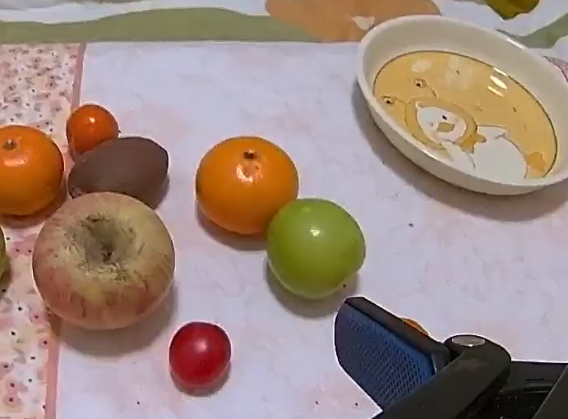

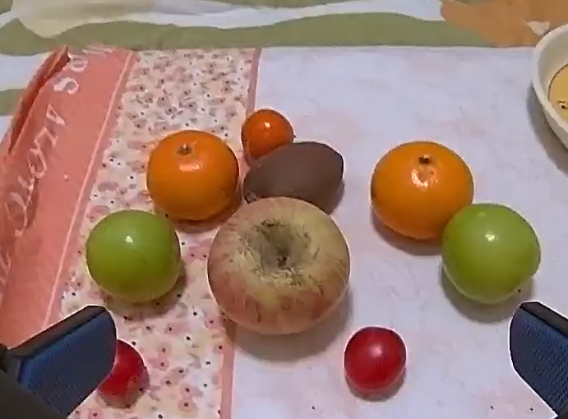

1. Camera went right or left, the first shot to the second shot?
Left
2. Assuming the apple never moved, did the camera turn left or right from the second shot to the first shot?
Right
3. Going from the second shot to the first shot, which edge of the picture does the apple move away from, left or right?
Right
